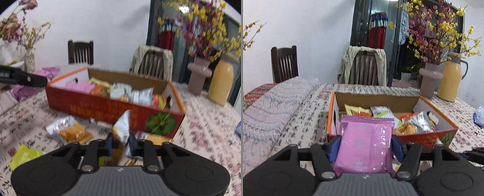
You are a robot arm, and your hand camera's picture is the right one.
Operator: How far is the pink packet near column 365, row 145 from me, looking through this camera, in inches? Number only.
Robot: 4.9
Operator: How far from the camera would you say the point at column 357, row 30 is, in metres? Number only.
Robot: 1.890
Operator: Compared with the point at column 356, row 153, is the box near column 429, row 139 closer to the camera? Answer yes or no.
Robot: No.
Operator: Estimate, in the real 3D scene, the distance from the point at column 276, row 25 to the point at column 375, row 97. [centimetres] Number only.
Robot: 91.1
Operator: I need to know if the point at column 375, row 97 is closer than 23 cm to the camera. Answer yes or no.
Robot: No.
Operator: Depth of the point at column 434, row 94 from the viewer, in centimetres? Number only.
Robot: 78.2
